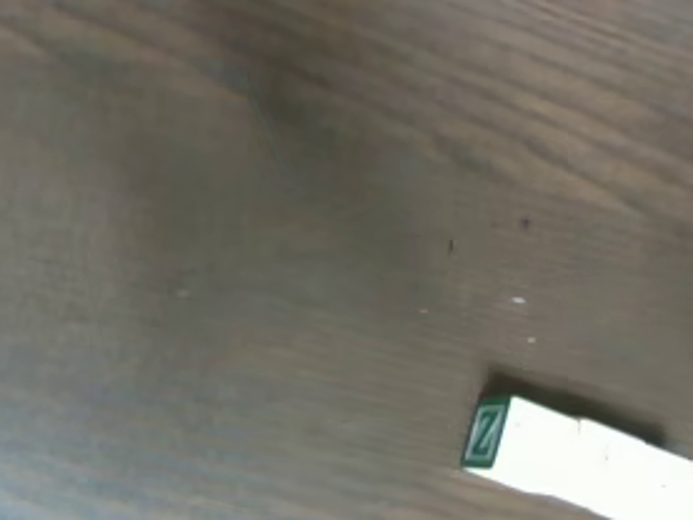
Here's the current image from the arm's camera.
<question>I want to know how far pixel (123,93) is from the camera.</question>
<answer>Close to 0.328 metres.</answer>
<question>How far does pixel (91,228) lie from the point of view of this shot?</question>
<answer>Roughly 0.312 metres from the viewpoint.</answer>
<question>Which is the closer of the two, pixel (298,193) or pixel (73,388)?</question>
<answer>The nearer one is pixel (73,388).</answer>
<question>closest to cam between pixel (524,363) and pixel (3,228)?</question>
<answer>Pixel (3,228) is nearer.</answer>
